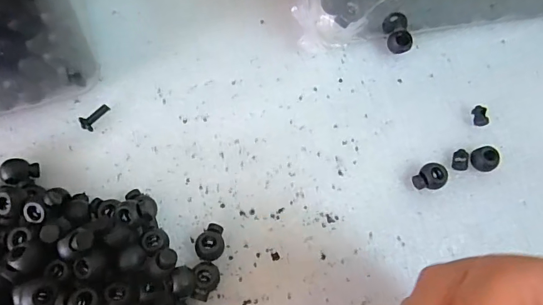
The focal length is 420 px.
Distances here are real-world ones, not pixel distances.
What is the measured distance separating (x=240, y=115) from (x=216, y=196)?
54 millimetres

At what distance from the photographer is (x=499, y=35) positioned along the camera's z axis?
297 mm

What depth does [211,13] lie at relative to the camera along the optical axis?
0.950ft

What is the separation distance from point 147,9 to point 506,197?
0.856ft

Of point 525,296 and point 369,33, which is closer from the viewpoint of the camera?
point 525,296

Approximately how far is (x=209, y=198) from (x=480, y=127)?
176 mm

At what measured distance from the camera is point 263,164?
254 mm

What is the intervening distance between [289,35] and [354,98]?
0.062 metres

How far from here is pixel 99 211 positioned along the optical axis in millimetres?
226

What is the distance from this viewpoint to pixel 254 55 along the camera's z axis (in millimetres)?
281

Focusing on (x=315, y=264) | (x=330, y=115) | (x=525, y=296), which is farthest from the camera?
(x=330, y=115)

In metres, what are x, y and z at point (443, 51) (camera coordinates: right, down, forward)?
(0.117, -0.069, 0.289)

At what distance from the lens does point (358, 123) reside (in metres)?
0.267

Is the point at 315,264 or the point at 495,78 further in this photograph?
the point at 495,78

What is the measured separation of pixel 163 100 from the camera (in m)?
0.265

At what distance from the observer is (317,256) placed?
23.7cm

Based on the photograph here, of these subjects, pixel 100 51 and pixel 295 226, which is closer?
pixel 295 226

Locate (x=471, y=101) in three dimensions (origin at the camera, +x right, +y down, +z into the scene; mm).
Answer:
(130, -33, 276)

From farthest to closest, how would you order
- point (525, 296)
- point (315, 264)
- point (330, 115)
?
point (330, 115) > point (315, 264) > point (525, 296)

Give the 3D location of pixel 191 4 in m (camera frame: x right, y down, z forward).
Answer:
(-0.055, -0.102, 0.291)

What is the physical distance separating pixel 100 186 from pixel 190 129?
0.062 meters

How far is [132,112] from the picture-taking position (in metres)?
0.260

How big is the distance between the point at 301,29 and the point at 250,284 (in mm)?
168
